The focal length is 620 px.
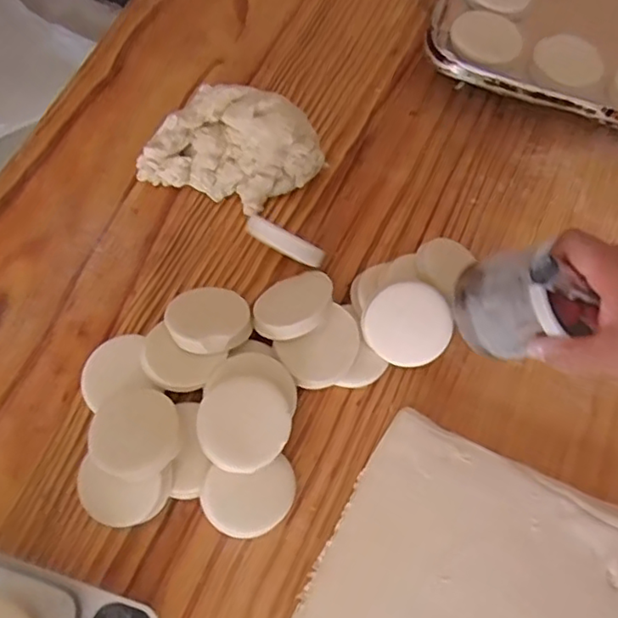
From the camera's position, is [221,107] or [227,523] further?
[221,107]

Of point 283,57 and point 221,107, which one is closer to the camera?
point 221,107

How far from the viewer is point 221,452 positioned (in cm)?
47.8

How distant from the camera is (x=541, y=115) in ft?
2.08

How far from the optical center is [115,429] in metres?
0.49

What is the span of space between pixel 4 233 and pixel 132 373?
0.19 meters

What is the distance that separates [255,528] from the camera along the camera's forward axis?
49.7cm

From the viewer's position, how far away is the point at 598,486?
20.91 inches

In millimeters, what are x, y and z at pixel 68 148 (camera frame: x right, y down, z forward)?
(-234, -155, 600)

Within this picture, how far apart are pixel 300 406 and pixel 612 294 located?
0.27 meters

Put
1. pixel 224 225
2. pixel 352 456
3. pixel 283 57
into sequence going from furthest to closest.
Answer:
1. pixel 283 57
2. pixel 224 225
3. pixel 352 456

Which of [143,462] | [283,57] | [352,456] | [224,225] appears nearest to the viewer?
[143,462]

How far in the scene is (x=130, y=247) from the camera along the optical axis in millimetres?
586

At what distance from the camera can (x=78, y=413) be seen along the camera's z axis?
1.746ft

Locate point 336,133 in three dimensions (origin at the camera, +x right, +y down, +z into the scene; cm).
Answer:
(2.8, -18.0, 63.4)

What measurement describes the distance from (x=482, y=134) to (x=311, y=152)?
0.620 ft

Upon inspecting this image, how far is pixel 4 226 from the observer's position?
0.58 meters

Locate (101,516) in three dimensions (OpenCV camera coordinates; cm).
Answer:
(-16.4, 16.4, 48.8)

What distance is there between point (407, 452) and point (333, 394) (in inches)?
3.16

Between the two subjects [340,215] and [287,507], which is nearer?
[287,507]

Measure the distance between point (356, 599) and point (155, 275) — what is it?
1.071 ft

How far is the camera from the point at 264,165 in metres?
0.58

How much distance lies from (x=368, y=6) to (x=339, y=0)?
0.03 meters
